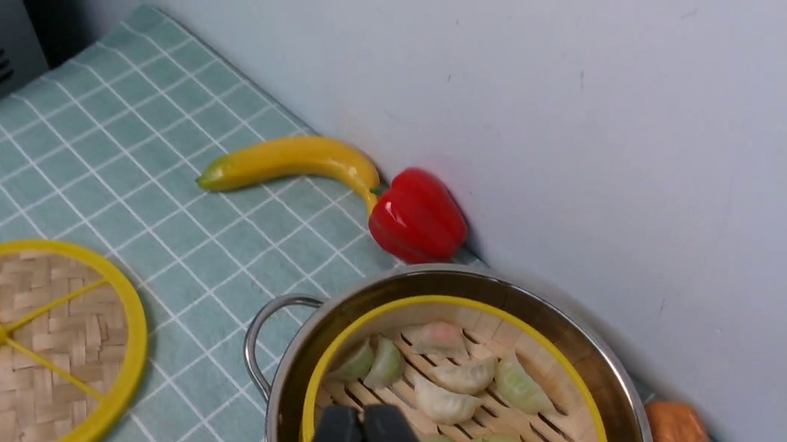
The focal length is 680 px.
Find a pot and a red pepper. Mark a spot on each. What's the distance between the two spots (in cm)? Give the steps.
Pot: pixel (453, 280), depth ≈ 53.9 cm
Red pepper: pixel (417, 222), depth ≈ 58.4 cm
Difference in the image plane ≈ 5.6 cm
Depth difference = 58.4 - 53.9 = 4.5 cm
Distance = √(difference in the image plane² + depth difference²) = √(5.6² + 4.5²) = 7.2 cm
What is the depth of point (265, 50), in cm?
70.8
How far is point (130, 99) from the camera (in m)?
0.734
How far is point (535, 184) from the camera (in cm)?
54.0
